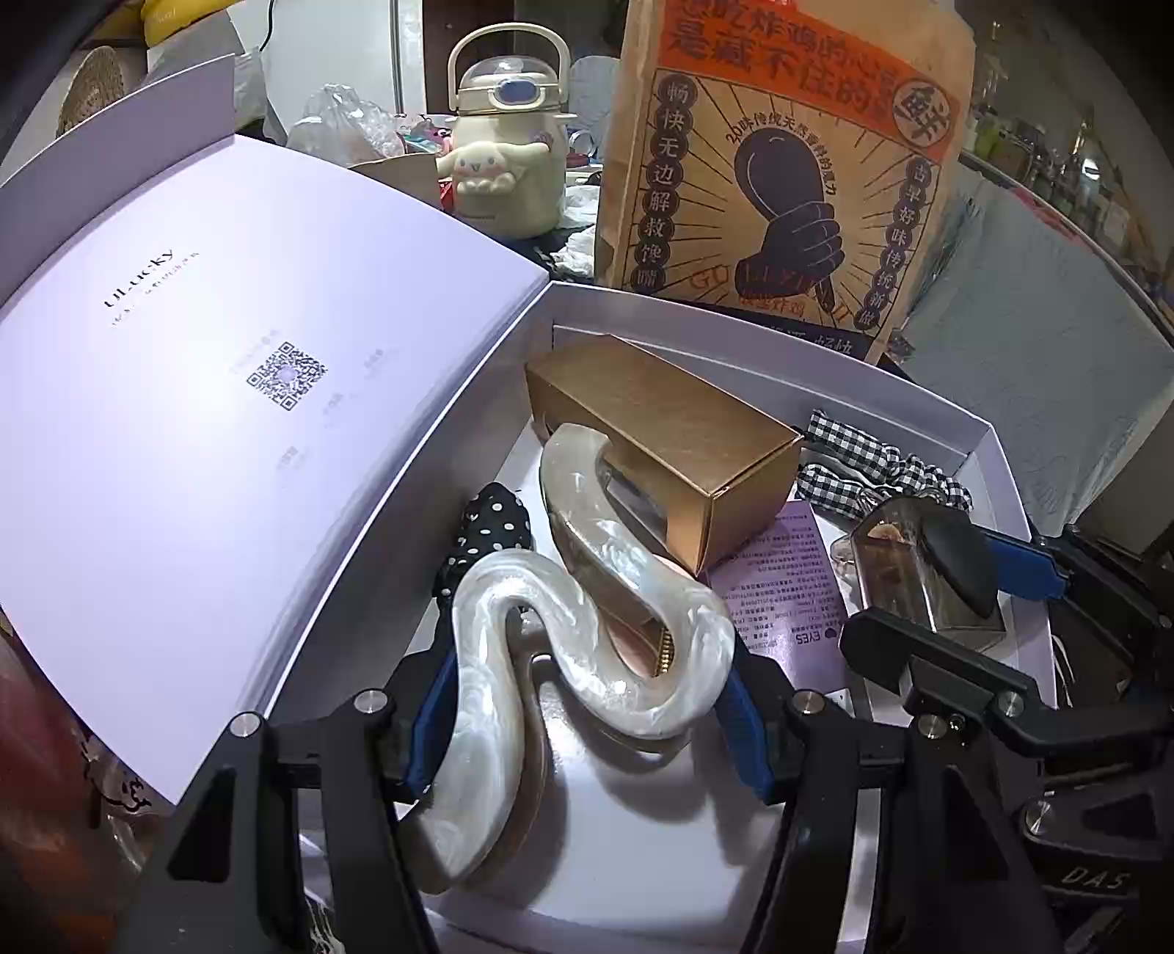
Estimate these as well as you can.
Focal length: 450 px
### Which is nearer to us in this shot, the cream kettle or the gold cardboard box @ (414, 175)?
The gold cardboard box.

